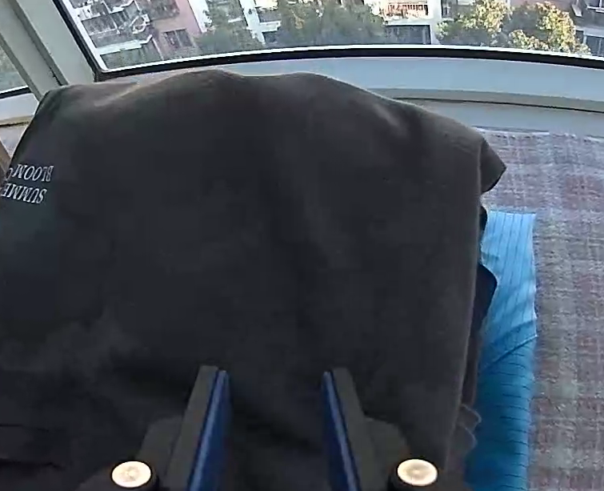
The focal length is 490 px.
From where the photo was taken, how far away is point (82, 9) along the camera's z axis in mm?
429

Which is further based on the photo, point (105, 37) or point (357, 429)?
point (105, 37)

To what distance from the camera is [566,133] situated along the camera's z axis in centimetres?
32.2

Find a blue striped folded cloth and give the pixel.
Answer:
(507, 295)

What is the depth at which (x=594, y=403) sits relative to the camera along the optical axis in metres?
0.21

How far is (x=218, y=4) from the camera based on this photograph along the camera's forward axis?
41.4 centimetres

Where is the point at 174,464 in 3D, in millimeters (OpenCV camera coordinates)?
(-22, 38, 76)

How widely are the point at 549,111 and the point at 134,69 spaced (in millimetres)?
405

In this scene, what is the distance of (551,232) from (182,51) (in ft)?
1.25

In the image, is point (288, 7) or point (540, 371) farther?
point (288, 7)

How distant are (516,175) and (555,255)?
6.6 cm

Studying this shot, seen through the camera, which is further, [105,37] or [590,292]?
[105,37]

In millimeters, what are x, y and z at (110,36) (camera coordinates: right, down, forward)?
(-199, -221, 456)

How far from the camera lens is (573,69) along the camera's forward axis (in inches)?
14.22

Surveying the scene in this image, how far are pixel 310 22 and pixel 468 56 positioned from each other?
5.75 inches

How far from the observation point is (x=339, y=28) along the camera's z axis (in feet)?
1.37

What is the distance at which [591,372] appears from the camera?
0.22m

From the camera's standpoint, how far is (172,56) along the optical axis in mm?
468
